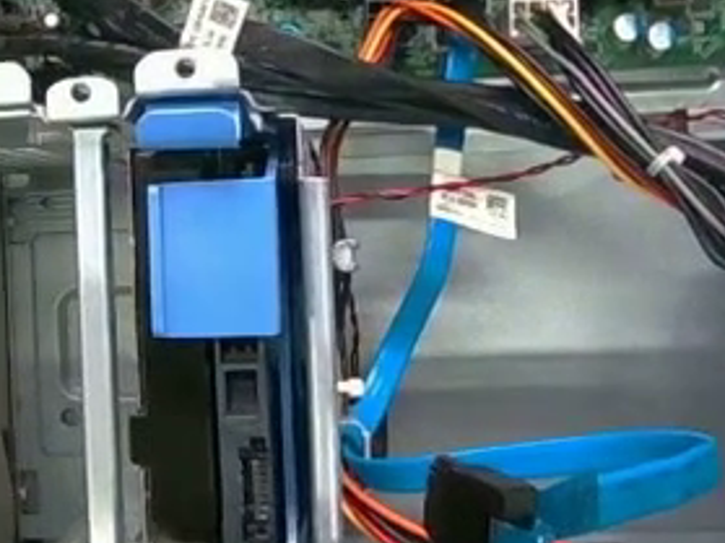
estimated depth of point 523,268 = 33.2 cm.
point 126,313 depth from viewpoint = 17.7 cm.
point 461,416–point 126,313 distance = 17.6 cm.
